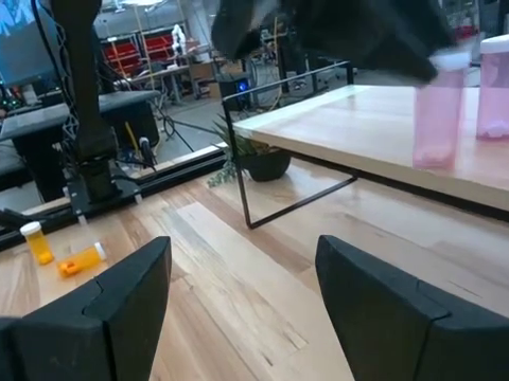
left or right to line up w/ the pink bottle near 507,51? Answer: right
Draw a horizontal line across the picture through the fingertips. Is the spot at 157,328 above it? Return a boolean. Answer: false
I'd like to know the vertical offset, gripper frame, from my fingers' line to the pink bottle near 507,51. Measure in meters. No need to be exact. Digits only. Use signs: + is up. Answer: 0.06
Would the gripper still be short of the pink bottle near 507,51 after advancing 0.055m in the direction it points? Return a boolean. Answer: true
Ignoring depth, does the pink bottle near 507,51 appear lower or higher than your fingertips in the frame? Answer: higher
